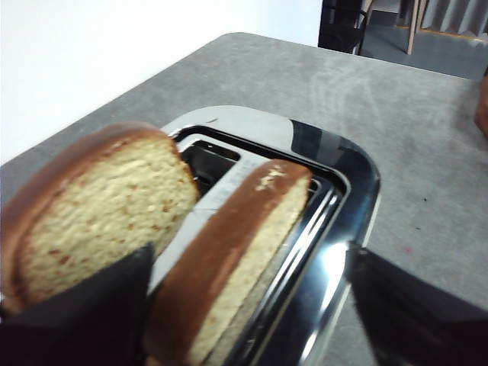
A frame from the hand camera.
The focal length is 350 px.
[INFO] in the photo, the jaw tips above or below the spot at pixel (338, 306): above
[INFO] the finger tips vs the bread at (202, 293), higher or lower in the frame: higher
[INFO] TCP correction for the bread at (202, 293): 15 mm left; 0 mm down
